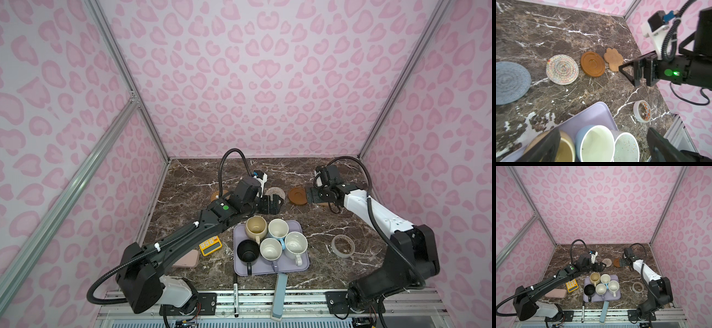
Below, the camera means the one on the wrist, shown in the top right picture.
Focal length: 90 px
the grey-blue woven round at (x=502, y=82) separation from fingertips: 29 centimetres
